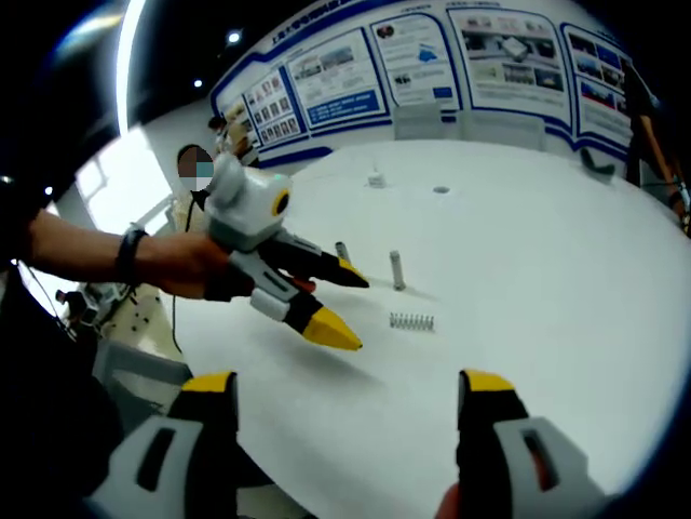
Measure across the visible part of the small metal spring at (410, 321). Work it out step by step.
Actual span: about 5.2 cm
Edges: (389, 320), (434, 323)
Span in the image = sqrt((434 - 389)^2 + (323 - 320)^2) = 45 px
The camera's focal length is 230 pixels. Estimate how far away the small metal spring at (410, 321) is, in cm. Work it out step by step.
Depth = focal length * actual span / span in the image = 230 * 5.2 / 45 = 26.6 cm
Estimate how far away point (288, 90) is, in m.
2.18
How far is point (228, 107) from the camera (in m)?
2.90
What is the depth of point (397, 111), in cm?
164.0
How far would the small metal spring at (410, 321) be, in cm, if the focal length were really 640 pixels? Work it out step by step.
Depth = focal length * actual span / span in the image = 640 * 5.2 / 45 = 74.0 cm
